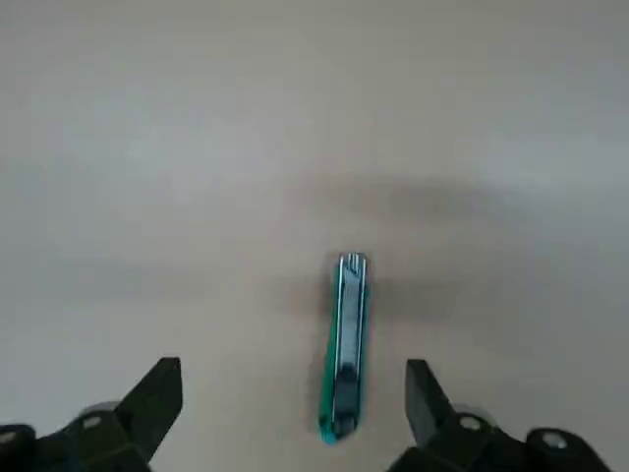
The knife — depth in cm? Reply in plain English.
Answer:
32.4 centimeters or so.
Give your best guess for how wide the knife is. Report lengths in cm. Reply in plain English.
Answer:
Roughly 3.3 centimeters.
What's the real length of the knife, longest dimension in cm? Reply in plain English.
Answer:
Roughly 17.1 centimeters.
